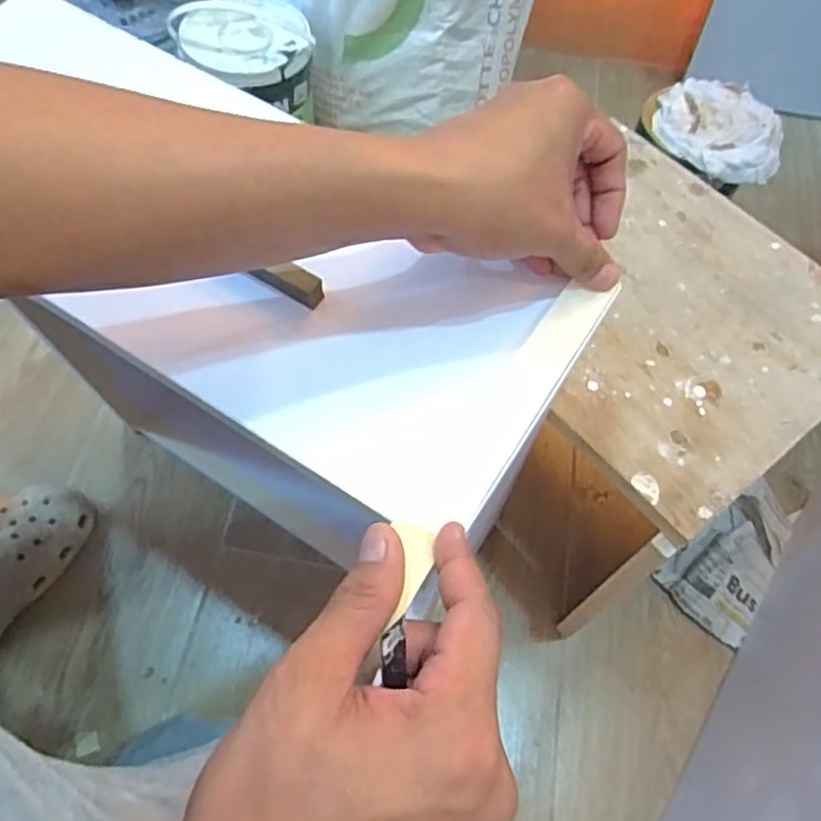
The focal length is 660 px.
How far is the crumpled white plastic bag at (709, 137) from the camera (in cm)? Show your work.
Edge pixels: (652, 129), (783, 129)
Real size ≈ 17.2 cm
Size in pixels = 783 − 652 = 131 px
Distance = focal length × real size / size in pixels = 660 × 17.2 / 131 = 86.7 cm
